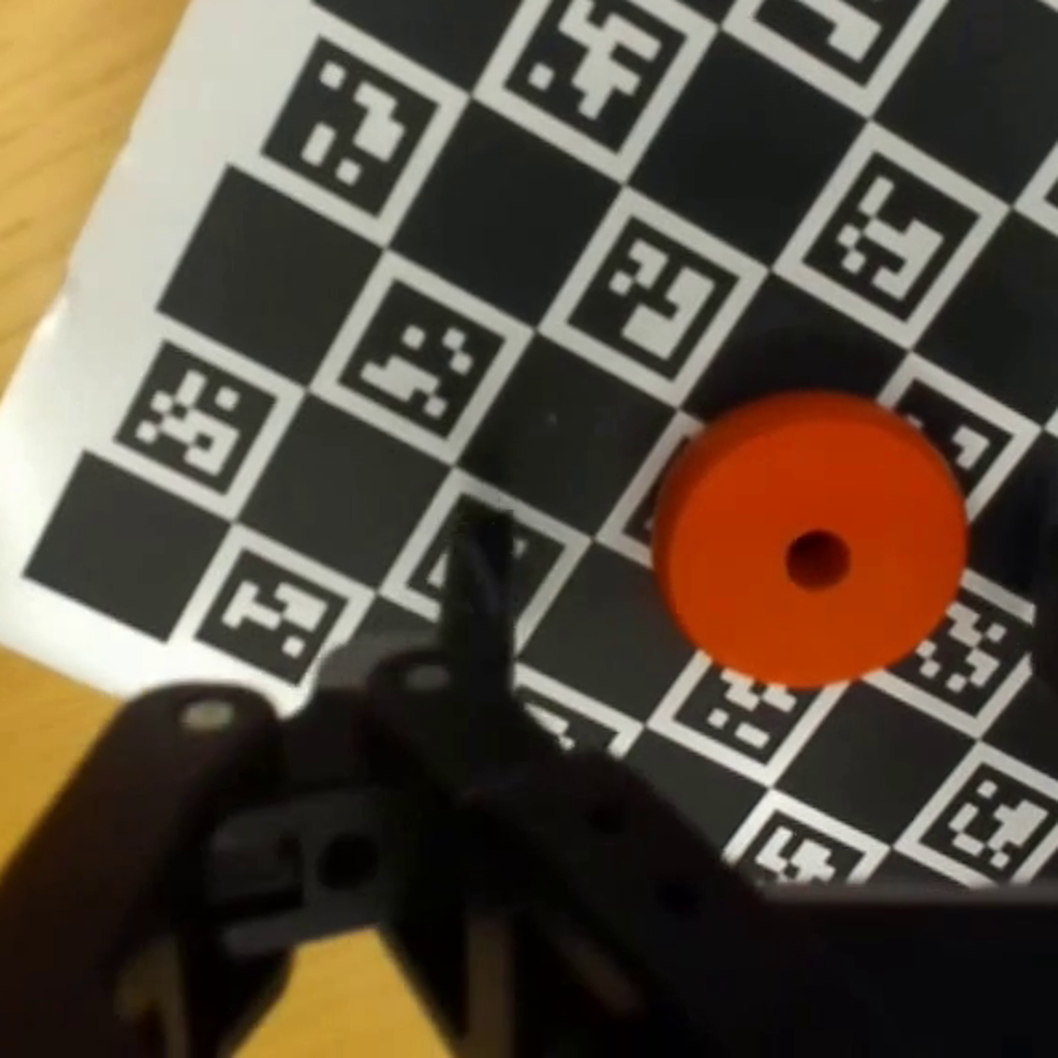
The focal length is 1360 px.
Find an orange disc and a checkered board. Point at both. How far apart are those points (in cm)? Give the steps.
Orange disc: at (812, 504), depth ≈ 15.6 cm
Checkered board: at (960, 69), depth ≈ 15.1 cm
Offset across the image ≈ 5.1 cm
Depth offset = 15.6 − 15.1 = 0.5 cm
Straight-line distance = √(offset across the image² + depth offset²) = √(5.1² + 0.5²) = 5.1 cm
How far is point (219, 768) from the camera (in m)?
0.11
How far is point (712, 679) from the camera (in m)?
0.18
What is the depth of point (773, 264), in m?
0.16
